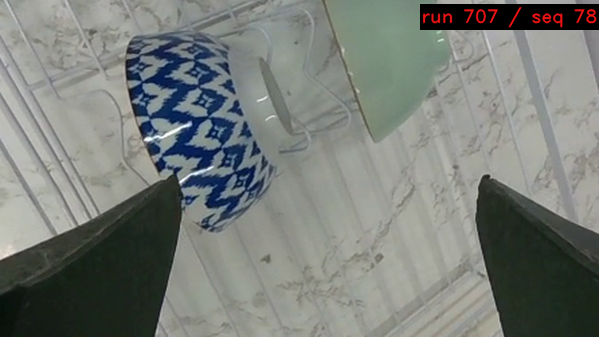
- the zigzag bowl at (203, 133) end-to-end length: 10.1 cm.
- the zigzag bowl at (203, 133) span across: 4.9 cm.
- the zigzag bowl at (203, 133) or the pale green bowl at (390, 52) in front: The zigzag bowl.
